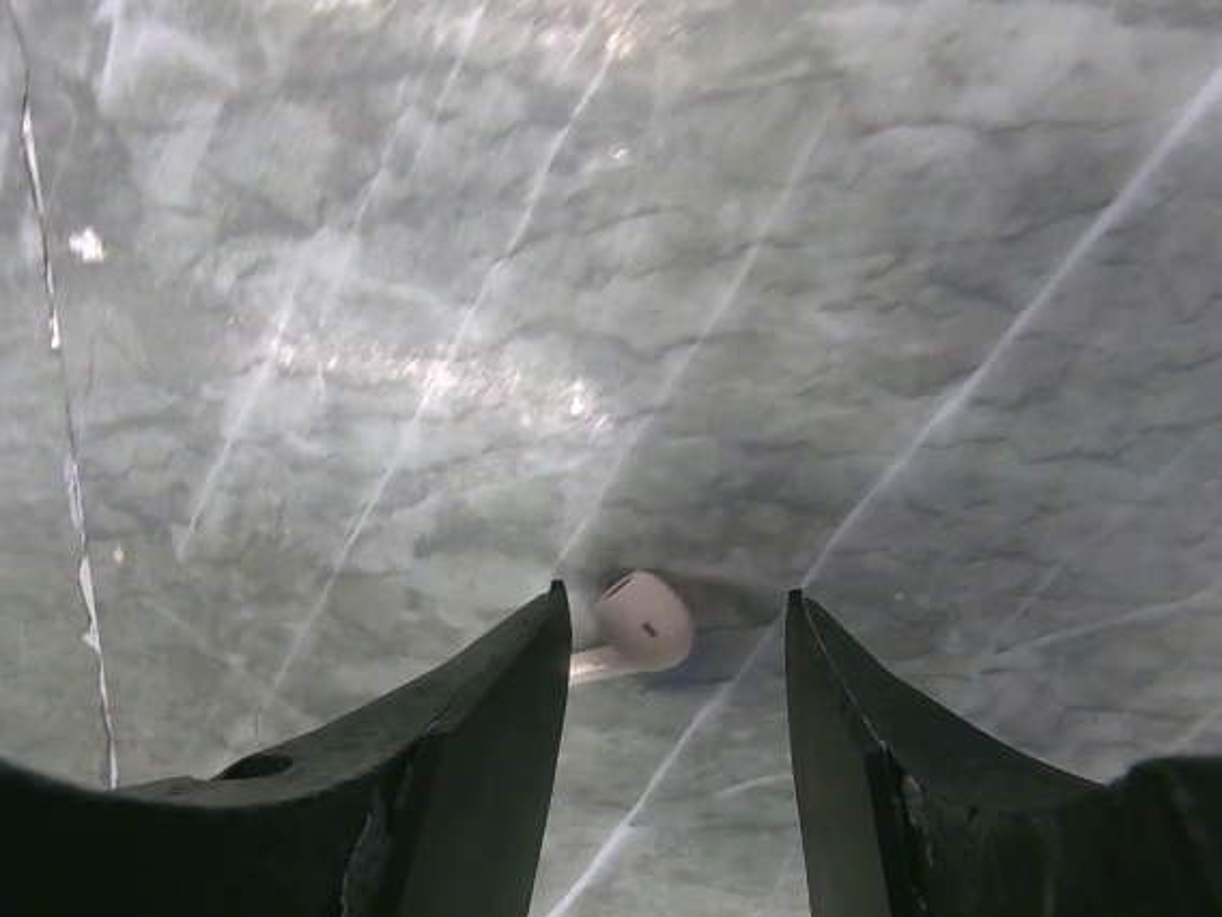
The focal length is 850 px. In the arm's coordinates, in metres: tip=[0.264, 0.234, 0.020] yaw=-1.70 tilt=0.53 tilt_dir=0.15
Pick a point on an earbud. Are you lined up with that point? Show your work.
Earbud: pixel (642, 614)
Where the gripper would land: (675, 613)
Error right in the image ≈ -0.006 m
Error up in the image ≈ -0.001 m
Image right, in the arm's axes = (cos(yaw), sin(yaw)) = (cos(-1.70), sin(-1.70)) = (-0.129, -0.992)
Image up, in the arm's axes = (-sin(yaw), cos(yaw)) = (0.992, -0.129)
Move = error right × image right + error up × image up = -0.006 × (-0.129, -0.992) + (-0.001) × (0.992, -0.129) = (0.000, 0.006) m
Target = tip + move = (0.264, 0.234) + (0.000, 0.006) = (0.264, 0.240) m
Length of the move = √(0.000² + 0.006²) = 0.006 m
Lined up (within 0.02 m)? 0.006 < 0.02, so yes
